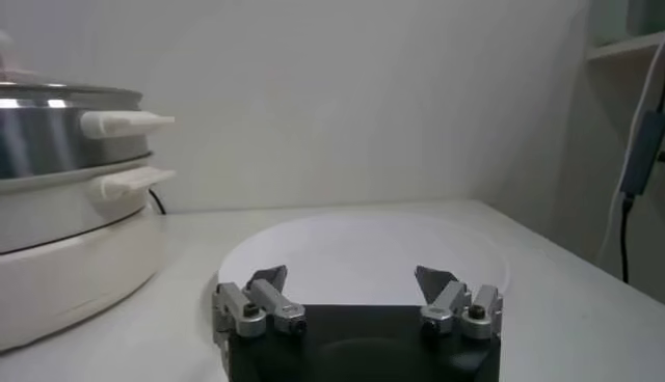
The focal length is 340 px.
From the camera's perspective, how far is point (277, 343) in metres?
0.133

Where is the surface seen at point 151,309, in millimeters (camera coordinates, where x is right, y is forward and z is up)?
(-193, 353, -123)

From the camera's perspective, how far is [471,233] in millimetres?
447

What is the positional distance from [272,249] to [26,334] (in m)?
0.245

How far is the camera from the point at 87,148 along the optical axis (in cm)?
31.7

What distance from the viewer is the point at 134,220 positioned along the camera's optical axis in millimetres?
377

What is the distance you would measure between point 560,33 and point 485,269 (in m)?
0.570

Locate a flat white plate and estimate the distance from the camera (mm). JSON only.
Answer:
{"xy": [364, 249], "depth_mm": 470}

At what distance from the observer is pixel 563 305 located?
0.327 metres

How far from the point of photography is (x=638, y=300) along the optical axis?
0.330 m

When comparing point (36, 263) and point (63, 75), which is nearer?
point (36, 263)

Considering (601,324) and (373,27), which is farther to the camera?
(373,27)

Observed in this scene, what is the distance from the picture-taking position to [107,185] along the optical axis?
319 mm

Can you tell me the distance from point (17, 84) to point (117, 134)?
76 mm

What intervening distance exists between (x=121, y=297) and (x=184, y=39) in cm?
48.6

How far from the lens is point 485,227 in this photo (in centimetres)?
54.9

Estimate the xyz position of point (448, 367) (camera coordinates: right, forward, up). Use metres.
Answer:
(0.040, 0.120, -0.062)

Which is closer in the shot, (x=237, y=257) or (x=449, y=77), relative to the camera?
(x=237, y=257)
